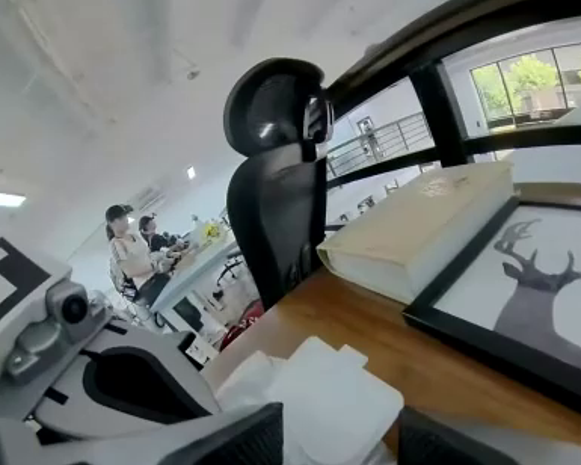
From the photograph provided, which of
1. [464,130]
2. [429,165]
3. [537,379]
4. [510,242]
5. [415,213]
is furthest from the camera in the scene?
[429,165]

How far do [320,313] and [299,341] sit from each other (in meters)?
0.039

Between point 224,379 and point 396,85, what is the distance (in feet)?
1.902

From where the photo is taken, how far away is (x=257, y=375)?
14.2cm

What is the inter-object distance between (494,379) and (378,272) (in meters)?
0.124

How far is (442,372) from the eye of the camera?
0.097 metres

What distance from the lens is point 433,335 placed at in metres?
0.121

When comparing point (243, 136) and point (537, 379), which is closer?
point (537, 379)

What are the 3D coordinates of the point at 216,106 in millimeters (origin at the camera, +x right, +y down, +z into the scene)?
(-1449, -2424, 4407)

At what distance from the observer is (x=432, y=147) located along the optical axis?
41.6cm

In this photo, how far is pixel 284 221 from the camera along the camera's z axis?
0.466 meters

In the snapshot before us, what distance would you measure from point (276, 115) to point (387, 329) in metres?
0.405

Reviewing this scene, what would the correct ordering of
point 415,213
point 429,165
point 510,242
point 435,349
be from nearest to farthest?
1. point 435,349
2. point 510,242
3. point 415,213
4. point 429,165

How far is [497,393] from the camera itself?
0.214 feet

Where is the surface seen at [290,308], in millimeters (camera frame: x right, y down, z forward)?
(-2, 95, 279)

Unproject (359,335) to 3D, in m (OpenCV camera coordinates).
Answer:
(0.055, 0.084, 0.167)

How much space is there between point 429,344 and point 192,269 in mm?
1424

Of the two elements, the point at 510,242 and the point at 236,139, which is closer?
the point at 510,242

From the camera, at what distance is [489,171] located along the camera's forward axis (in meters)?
0.204

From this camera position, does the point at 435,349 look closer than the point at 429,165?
Yes

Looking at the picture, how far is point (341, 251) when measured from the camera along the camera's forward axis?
0.235 metres

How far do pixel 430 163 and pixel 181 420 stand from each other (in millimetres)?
559

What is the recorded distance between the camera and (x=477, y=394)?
0.072 meters
